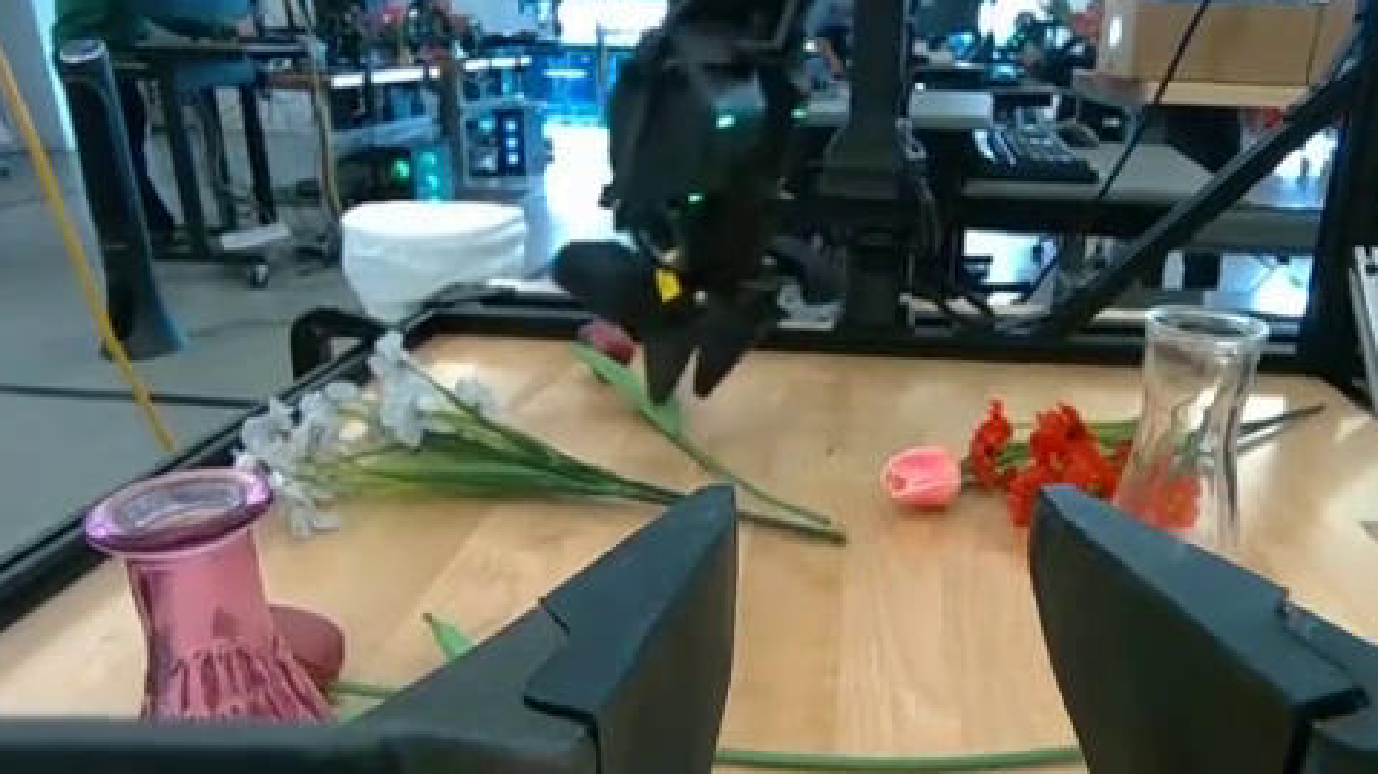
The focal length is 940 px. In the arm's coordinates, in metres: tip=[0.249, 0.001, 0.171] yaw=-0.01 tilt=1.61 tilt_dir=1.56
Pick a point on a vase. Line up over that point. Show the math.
Vase: pixel (176, 525)
Going straight down, the gripper lands: below the picture
Offset right in the picture ≈ -0.132 m
Offset up in the picture ≈ 0.063 m
Picture right, in the arm's axes = (cos(yaw), sin(yaw)) = (cos(-0.01), sin(-0.01)) = (1.000, -0.010)
Picture up, in the arm's axes = (-sin(yaw), cos(yaw)) = (0.010, 1.000)
Move = offset right × picture right + offset up × picture up = -0.132 × (1.000, -0.010) + 0.063 × (0.010, 1.000) = (-0.131, 0.064) m
Target = tip + move = (0.249, 0.001) + (-0.131, 0.064) = (0.118, 0.065) m
Length of the move = √((-0.131)² + 0.064²) = 0.146 m
Lined up already (within 0.02 m)? 0.146 ≥ 0.02, so no
